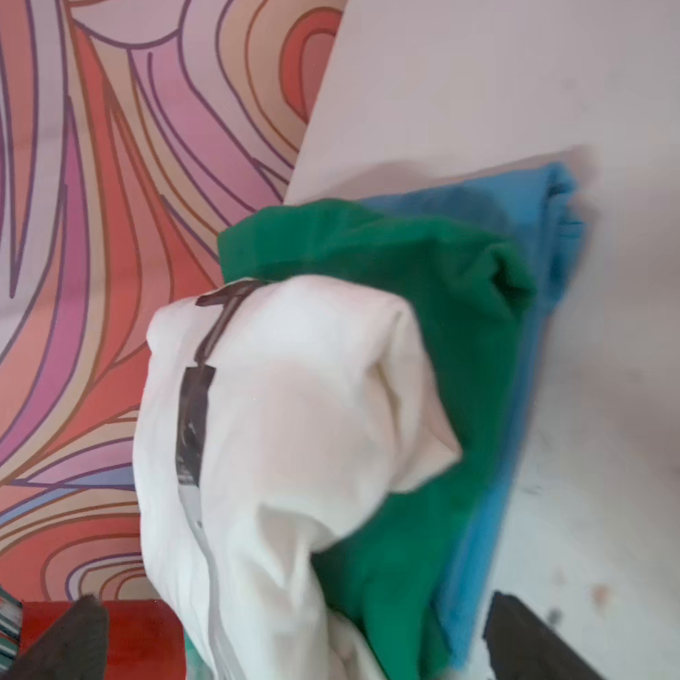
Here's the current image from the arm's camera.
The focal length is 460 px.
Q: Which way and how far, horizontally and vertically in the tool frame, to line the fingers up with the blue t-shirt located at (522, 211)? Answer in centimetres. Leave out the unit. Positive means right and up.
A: (8.8, 5.5)
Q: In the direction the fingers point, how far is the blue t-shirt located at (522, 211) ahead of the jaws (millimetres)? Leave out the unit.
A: 115
